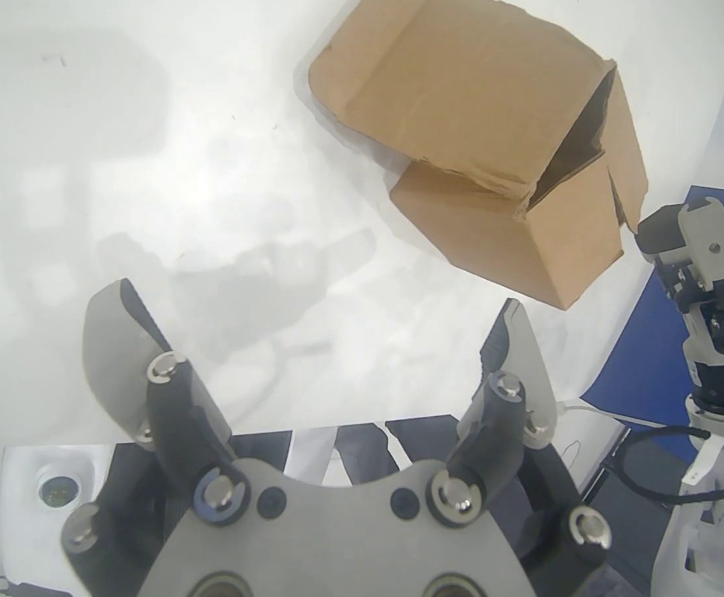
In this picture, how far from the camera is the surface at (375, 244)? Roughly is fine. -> approx. 7 inches
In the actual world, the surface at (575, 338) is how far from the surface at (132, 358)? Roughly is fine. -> approx. 18 inches
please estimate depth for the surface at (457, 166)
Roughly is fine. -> approx. 5 inches
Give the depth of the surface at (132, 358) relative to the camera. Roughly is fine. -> approx. 3 inches
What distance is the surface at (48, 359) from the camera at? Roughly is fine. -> approx. 5 inches
